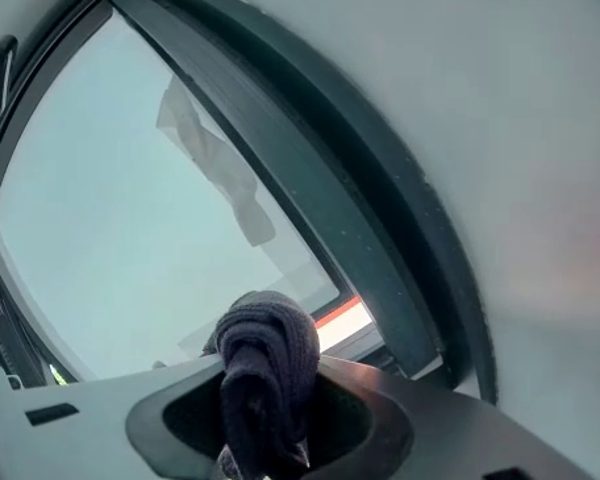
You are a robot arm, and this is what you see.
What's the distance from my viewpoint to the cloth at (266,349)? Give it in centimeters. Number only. 7.0
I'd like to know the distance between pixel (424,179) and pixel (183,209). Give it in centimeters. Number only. 31.1
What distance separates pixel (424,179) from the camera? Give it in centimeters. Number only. 9.3
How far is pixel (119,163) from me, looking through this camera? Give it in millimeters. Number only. 256
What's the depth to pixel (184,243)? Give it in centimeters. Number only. 29.2
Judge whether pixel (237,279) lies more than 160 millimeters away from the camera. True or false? true
